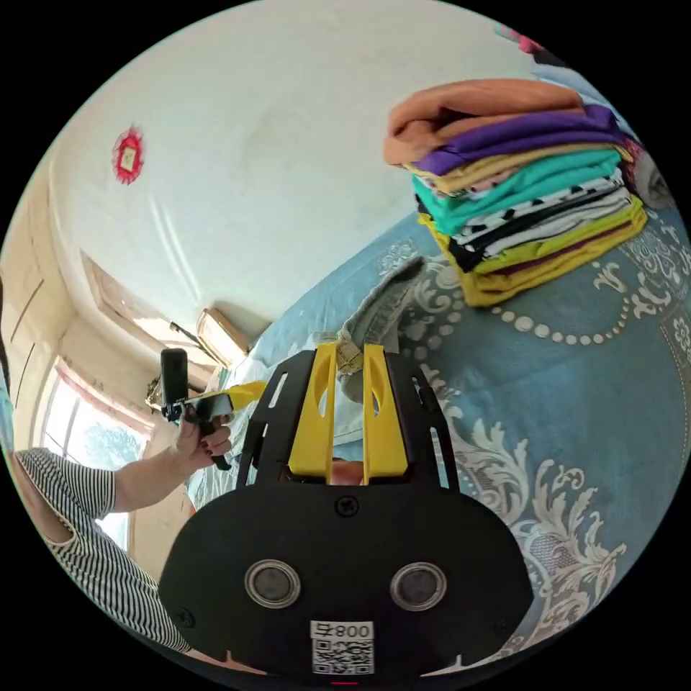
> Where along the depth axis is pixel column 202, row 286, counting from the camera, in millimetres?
1030 mm
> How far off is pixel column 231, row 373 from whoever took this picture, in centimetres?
141.9 cm
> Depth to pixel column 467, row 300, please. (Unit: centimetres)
27.7 cm
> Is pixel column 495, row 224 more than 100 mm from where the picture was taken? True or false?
True
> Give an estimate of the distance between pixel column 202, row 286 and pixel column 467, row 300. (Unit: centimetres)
134.2 cm
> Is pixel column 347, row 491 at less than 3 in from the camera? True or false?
True
